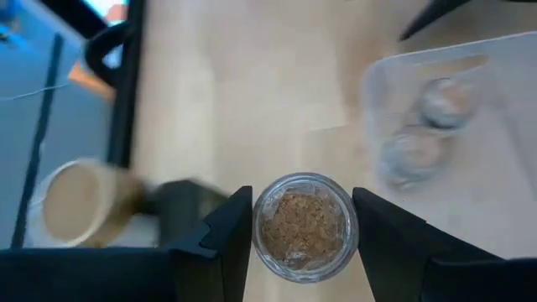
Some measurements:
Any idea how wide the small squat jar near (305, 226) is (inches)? 1.3 inches
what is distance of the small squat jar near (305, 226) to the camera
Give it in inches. 3.4 inches
